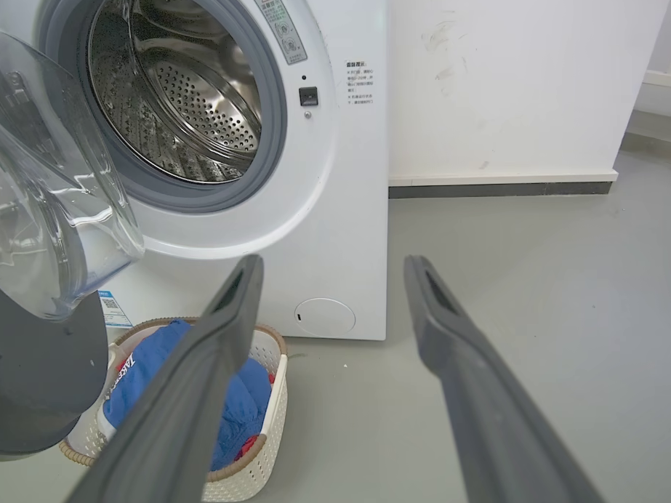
### Camera distance of pixel (x=565, y=216) in mm?
That's 1011mm.

### ok so pixel (x=437, y=487) and pixel (x=548, y=400), which one is further away from the camera in this shot
I think pixel (x=548, y=400).

### Which is at a greater distance from the camera, pixel (x=60, y=429) or pixel (x=272, y=150)?
pixel (x=272, y=150)

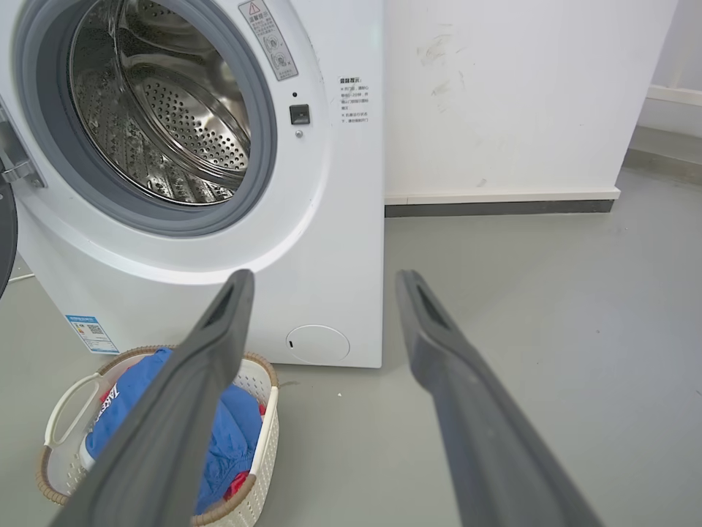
### Camera distance of pixel (x=27, y=121) in mm?
That's 434mm.

### ok so pixel (x=290, y=265) and pixel (x=613, y=173), which one is further away from the camera in this shot
I think pixel (x=613, y=173).

### Which is at a greater distance from the camera, pixel (x=93, y=116) or pixel (x=265, y=435)?
pixel (x=93, y=116)

